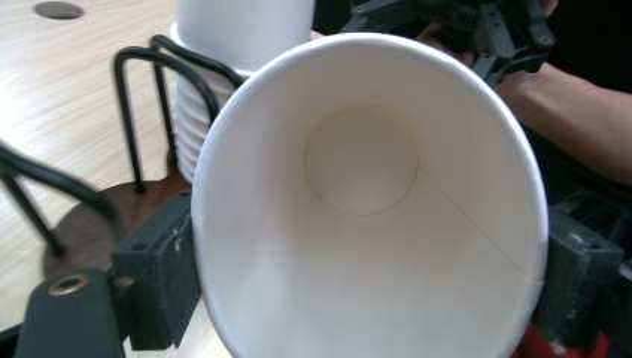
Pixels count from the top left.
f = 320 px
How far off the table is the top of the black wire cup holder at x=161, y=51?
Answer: It reaches 131 mm.
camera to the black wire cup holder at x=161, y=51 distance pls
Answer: Around 189 mm.
